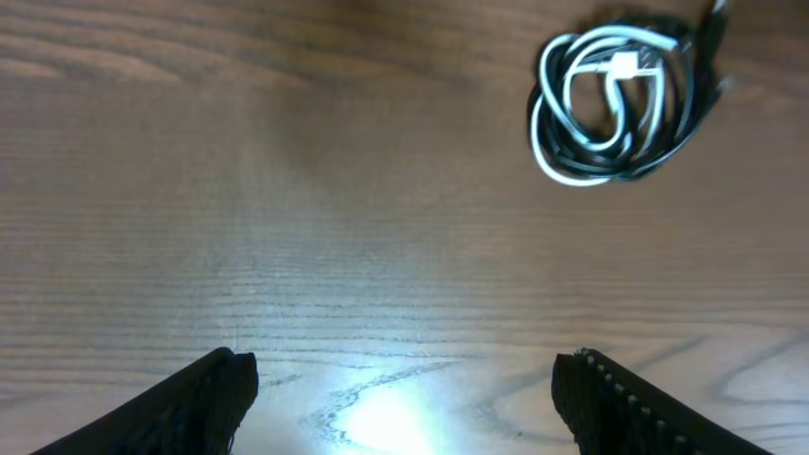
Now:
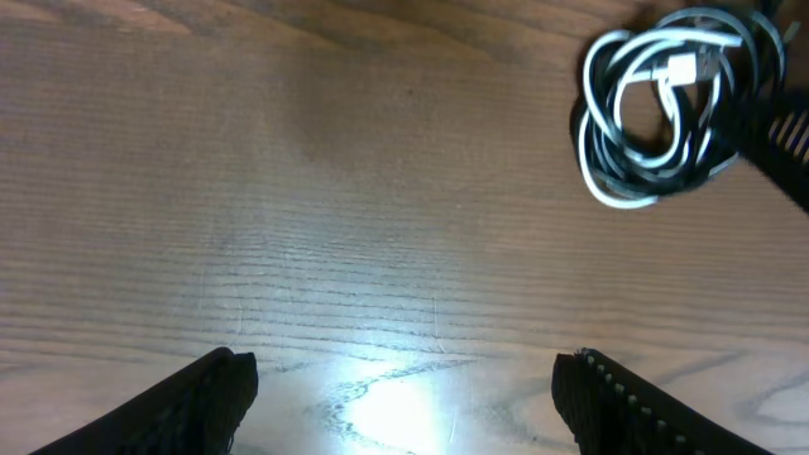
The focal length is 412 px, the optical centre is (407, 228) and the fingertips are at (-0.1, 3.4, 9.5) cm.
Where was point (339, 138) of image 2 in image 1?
[318, 164]
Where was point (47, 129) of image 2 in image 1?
[53, 172]
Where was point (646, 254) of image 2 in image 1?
[605, 251]
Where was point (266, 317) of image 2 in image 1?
[259, 333]
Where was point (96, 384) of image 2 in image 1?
[98, 409]
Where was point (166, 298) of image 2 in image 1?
[164, 321]
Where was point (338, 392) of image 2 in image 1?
[330, 401]
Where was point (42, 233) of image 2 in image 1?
[46, 266]
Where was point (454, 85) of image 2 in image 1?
[418, 113]
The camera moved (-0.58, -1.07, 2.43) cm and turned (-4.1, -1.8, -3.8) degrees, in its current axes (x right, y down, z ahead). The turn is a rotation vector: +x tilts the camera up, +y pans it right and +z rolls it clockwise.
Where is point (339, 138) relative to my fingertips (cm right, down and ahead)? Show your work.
Match in image 1: (318, 164)
Lens distortion: small
With the camera's turn undone = (318, 164) rotated by (4.1, 1.8, 3.8) degrees = (336, 129)
Disparity in y = 129 - 138 = -9 px, too small to triangulate
Estimated depth ≈ 22.8 cm
Right of the camera = (x - centre x) × depth / focal length = (339 - 407) × 22.8 / 412 = -3.8 cm
Down from the camera = (y - centre y) × depth / focal length = (138 - 228) × 22.8 / 412 = -5.0 cm
Offset = (right, down, depth) - fingertips = (-3.8, -5.0, 22.8) - (-0.1, 3.4, 9.5) = (-3.7, -8.4, 13.3) cm
Between the fingers? no
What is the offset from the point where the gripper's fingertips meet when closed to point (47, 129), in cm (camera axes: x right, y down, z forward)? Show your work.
Match in image 1: (53, 172)
Lens distortion: small
With the camera's turn undone = (53, 172) rotated by (4.1, 1.8, 3.8) degrees = (75, 121)
Disparity in x = 75 - 47 = 28 px
Pixels from centre = 75 - 407 = -332 px
Depth = (focal length × move right - pixels from centre × move ahead) / disparity = (412 × (-0.58) - (-332) × 2.43) / 28 = (-238.96 - (-806.76)) / 28 = 567.8 / 28 = 20.3 cm
Right of the camera ≈ -18.0 cm
Down from the camera ≈ -4.9 cm
Offset = (right, down, depth) - fingertips = (-18.0, -4.9, 20.3) - (-0.1, 3.4, 9.5) = (-17.9, -8.3, 10.8) cm
Between the fingers? no
